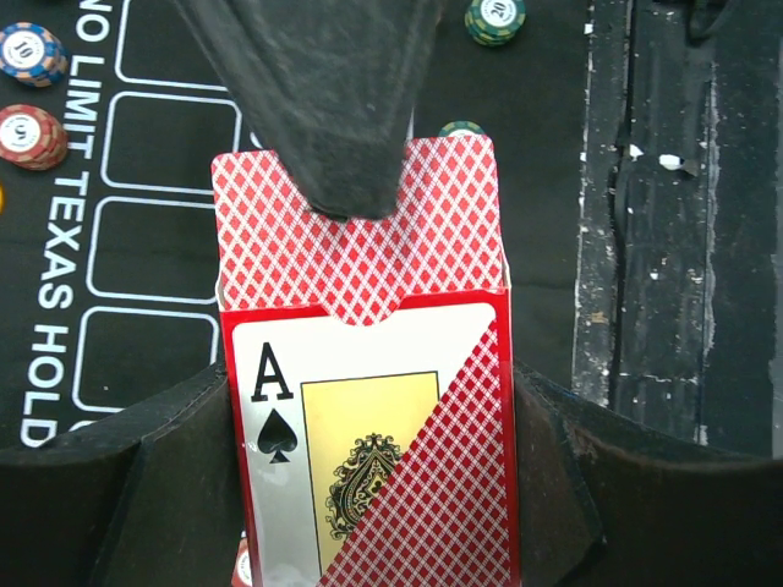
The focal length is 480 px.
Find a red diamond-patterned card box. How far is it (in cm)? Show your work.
Location: (368, 329)
Endpoints: (229, 378), (511, 359)
Size in the image = sqrt((511 - 229)^2 + (378 - 359)^2) = 283 px
True size ≈ 6.3 cm
Depth = focal length * true size / size in the image = 480 * 6.3 / 283 = 10.7 cm
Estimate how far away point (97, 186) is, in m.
0.34
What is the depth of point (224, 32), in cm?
6.3
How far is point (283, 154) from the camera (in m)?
0.07
